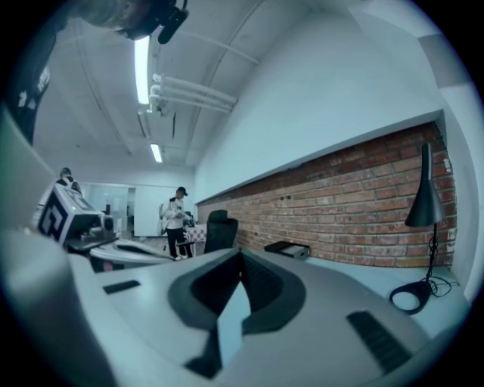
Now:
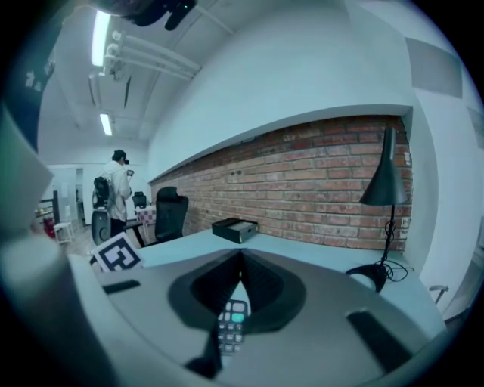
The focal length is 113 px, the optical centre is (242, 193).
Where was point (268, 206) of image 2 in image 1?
[319, 230]
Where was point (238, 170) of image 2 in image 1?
[288, 195]
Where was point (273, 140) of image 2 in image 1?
[320, 165]
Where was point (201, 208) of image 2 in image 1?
[249, 230]
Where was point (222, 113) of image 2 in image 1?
[268, 143]
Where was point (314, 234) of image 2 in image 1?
[365, 256]
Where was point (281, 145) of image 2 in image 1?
[329, 170]
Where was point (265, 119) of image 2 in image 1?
[311, 148]
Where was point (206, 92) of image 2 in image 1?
[248, 124]
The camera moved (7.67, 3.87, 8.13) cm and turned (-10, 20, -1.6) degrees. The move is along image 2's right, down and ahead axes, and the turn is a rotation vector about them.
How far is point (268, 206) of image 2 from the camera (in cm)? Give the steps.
Same point in image 1: (319, 230)
Lens distortion: too large to triangulate
Depth by eye ≈ 69.9 cm
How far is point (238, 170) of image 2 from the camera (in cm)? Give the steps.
Same point in image 1: (288, 195)
Lens distortion: small
With the camera's turn undone = (288, 195) rotated by (10, -20, 1.6) degrees = (247, 176)
Disparity in x = 247 - 238 = 9 px, too small to triangulate
Depth by eye ≈ 83.9 cm
